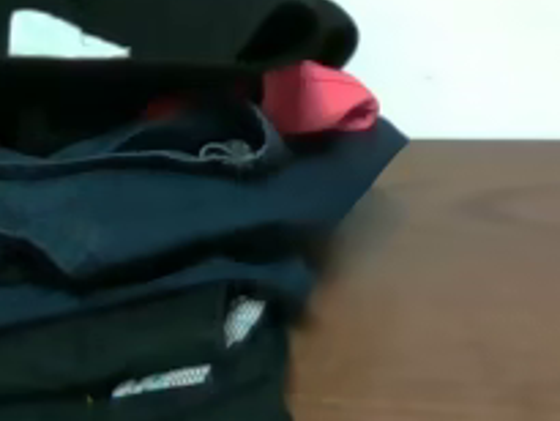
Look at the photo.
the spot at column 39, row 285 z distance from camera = 14 inches
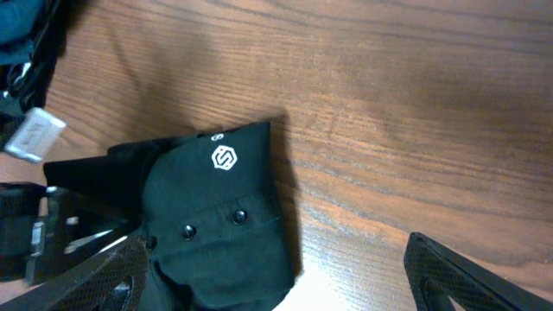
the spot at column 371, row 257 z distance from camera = 10 inches
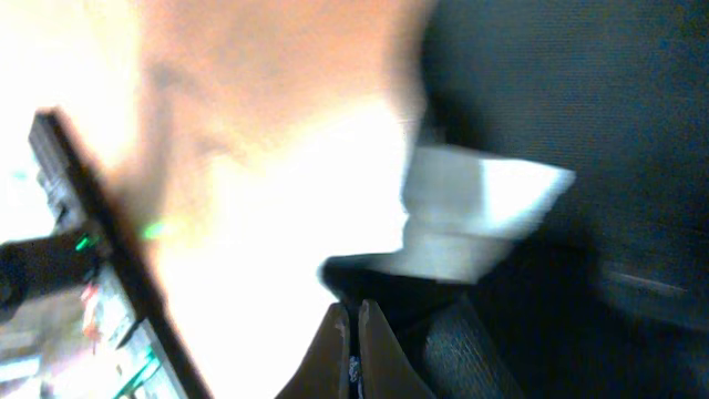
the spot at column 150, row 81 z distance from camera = 13 inches
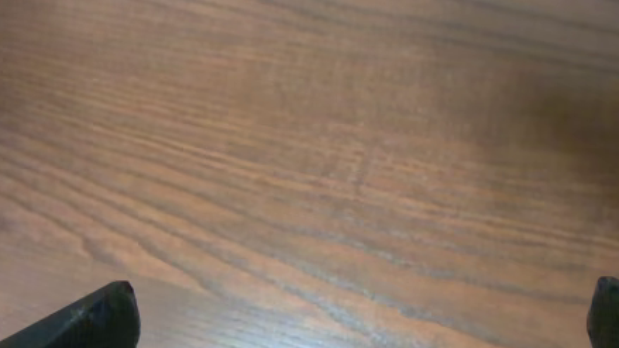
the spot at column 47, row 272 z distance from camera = 13 inches
